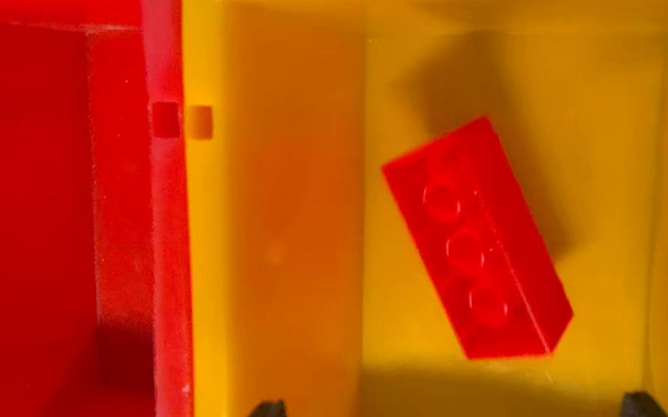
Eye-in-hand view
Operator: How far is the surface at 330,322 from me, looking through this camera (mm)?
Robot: ~165 mm.
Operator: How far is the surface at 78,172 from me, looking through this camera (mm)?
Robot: ~226 mm.
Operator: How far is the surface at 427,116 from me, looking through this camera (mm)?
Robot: ~165 mm.
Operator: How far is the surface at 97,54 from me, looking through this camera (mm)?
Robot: ~217 mm.
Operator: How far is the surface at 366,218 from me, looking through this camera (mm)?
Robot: ~182 mm.
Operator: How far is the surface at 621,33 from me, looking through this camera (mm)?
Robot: ~133 mm.
